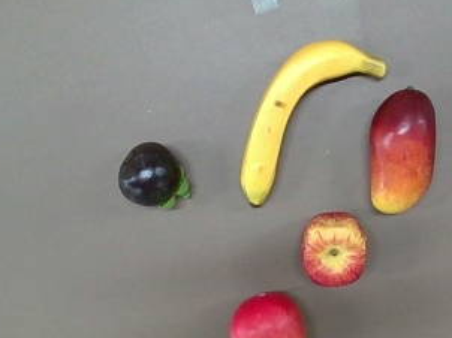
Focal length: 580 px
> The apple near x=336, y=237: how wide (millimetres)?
approx. 61 millimetres
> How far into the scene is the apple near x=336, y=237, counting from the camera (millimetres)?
approx. 551 millimetres
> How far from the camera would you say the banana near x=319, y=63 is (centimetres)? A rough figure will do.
approx. 55 centimetres
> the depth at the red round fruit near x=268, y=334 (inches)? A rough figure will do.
approx. 22 inches
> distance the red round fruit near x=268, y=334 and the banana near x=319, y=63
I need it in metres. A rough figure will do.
approx. 0.26 metres
